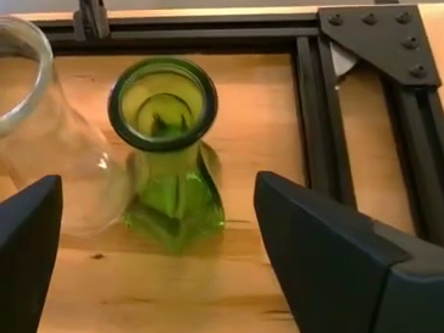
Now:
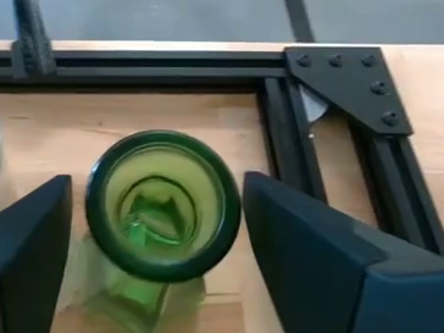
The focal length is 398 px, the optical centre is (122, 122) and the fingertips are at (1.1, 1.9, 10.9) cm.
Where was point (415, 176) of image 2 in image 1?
[440, 126]
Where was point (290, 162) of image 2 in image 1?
[314, 112]
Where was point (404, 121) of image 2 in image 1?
[434, 74]
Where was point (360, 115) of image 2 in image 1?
[388, 68]
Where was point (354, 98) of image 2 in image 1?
[383, 52]
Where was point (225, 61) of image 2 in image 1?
[260, 23]
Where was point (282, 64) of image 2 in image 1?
[315, 23]
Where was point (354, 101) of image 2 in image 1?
[383, 56]
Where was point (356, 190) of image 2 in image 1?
[382, 141]
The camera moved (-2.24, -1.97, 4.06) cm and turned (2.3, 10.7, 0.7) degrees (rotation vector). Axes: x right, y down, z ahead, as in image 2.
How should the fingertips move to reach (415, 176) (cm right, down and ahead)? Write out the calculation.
Same point in image 1: (440, 126)
Lens distortion: small
Without the rotation = (440, 126) rotated by (-2.3, -10.7, -0.7) degrees = (333, 138)
Shift in x = 333 − 415 = -82 px
Pixels from centre = 333 − 122 = 211 px
Depth = (focal length × move right − pixels from centre × move ahead) / shift = (398 × (-2.24) − 211 × 4.06) / (-82) = (-891.52 − 856.66) / (-82) = -1748.18 / (-82) = 21.3 cm
Right of the camera ≈ 15.9 cm
Down from the camera ≈ 2.9 cm
Offset = (right, down, depth) − fingertips = (15.9, 2.9, 21.3) − (1.1, 1.9, 10.9) = (14.8, 1.0, 10.4) cm
If I closed now, would that point be between the fingertips? no
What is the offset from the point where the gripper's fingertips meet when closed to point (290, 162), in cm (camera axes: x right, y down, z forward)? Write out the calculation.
Same point in image 1: (314, 112)
Lens distortion: small
Without the rotation = (314, 112) rotated by (-2.3, -10.7, -0.7) degrees = (229, 126)
Shift in x = 229 − 290 = -61 px
Pixels from centre = 229 − 122 = 107 px
Depth = (focal length × move right − pixels from centre × move ahead) / shift = (398 × (-2.24) − 107 × 4.06) / (-61) = (-891.52 − 434.42) / (-61) = -1325.94 / (-61) = 21.7 cm
Right of the camera = (x − centre x) × depth / focal length = (290 − 122) × 21.7 / 398 = 9.2 cm
Down from the camera = (y − centre y) × depth / focal length = (162 − 122) × 21.7 / 398 = 2.2 cm
Offset = (right, down, depth) − fingertips = (9.2, 2.2, 21.7) − (1.1, 1.9, 10.9) = (8.1, 0.3, 10.8) cm
If I closed now, would that point be between the fingertips? no
